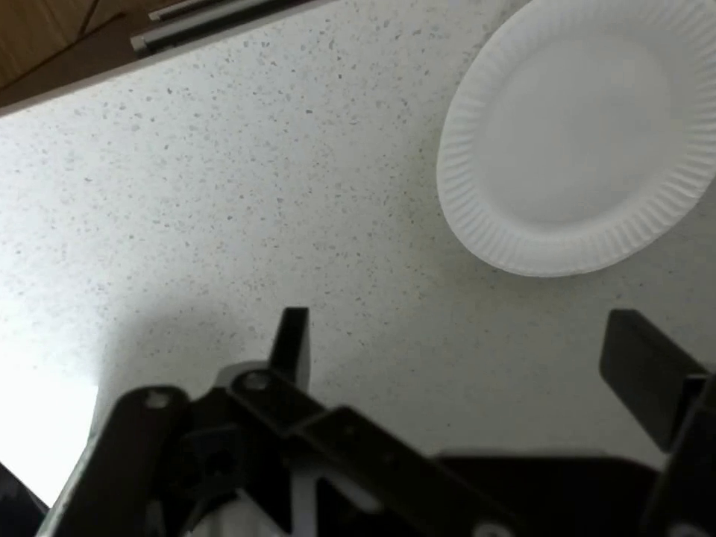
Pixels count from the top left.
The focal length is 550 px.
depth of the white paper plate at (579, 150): 16 inches
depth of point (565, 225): 17 inches
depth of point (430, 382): 20 inches
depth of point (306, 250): 17 inches
